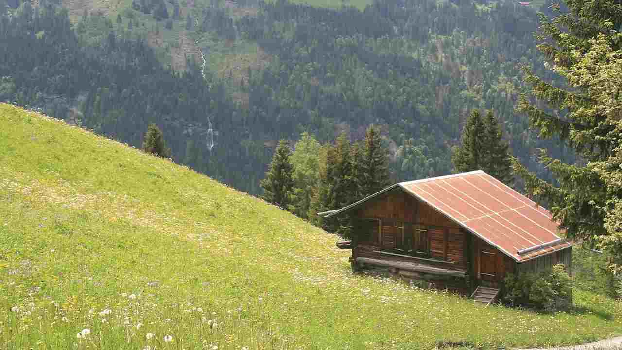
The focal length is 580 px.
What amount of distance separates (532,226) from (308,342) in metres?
27.7

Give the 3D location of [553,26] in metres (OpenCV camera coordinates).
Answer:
(11.04, -6.74, 26.64)

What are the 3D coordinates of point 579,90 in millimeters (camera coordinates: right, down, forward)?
(11498, -3625, 25000)

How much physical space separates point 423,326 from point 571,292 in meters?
16.8

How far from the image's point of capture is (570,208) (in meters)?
23.7

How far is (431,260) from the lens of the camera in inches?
1547

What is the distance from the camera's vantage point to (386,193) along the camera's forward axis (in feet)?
136

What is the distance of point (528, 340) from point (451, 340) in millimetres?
4171

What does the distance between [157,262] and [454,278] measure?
1971 centimetres

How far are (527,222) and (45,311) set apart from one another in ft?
121

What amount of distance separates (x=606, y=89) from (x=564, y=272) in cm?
2110

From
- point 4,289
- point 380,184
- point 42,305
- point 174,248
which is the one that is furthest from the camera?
point 380,184

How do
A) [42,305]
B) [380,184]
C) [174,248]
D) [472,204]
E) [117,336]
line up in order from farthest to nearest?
[380,184]
[472,204]
[174,248]
[42,305]
[117,336]

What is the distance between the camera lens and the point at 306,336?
21.0m

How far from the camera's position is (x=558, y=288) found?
3706cm

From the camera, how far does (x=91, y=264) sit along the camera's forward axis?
25750 millimetres

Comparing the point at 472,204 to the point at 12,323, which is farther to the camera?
the point at 472,204

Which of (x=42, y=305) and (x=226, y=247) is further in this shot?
(x=226, y=247)

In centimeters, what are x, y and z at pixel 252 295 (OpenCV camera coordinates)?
(-280, 577, 2794)

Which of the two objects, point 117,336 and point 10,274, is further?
point 10,274

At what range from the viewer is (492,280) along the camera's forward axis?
37875mm

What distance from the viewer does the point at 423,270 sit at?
129 ft

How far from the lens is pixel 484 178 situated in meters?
48.2
